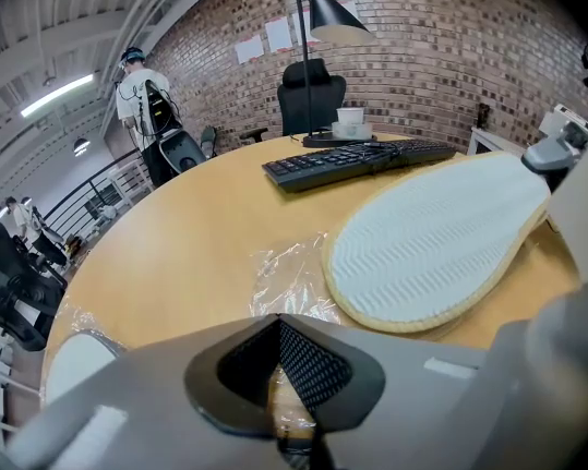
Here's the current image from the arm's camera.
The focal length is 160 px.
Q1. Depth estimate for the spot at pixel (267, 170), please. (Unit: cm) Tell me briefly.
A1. 25.7 centimetres, roughly.

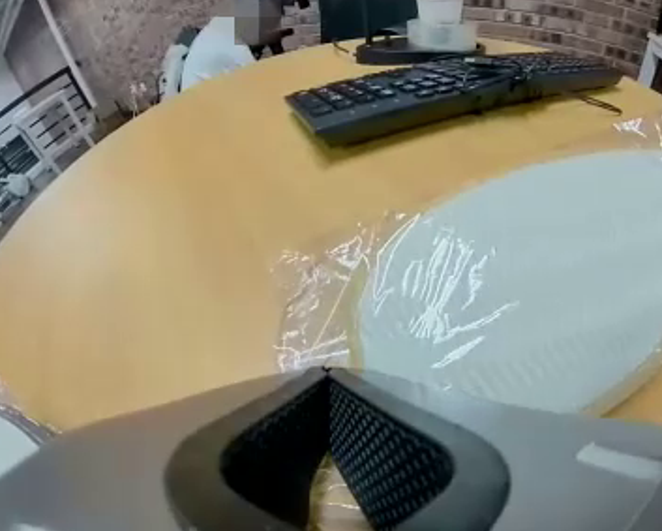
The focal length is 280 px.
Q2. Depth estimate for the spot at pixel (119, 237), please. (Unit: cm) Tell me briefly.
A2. 20.2 centimetres, roughly.

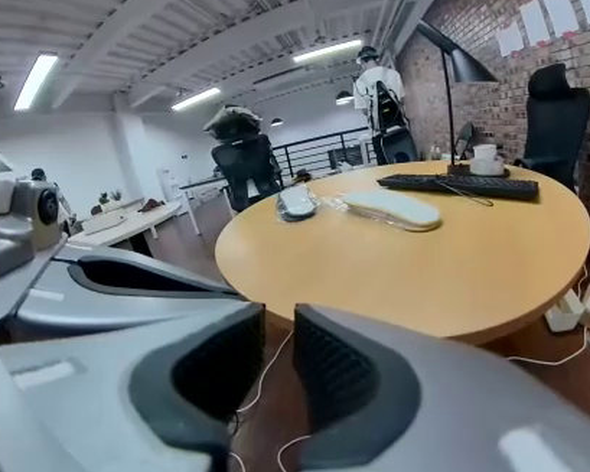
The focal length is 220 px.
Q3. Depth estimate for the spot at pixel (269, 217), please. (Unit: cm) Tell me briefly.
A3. 68.1 centimetres, roughly.

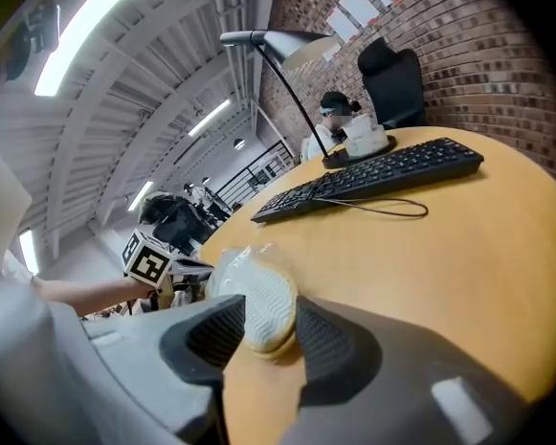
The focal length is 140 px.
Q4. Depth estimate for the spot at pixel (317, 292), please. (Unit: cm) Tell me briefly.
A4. 14.5 centimetres, roughly.

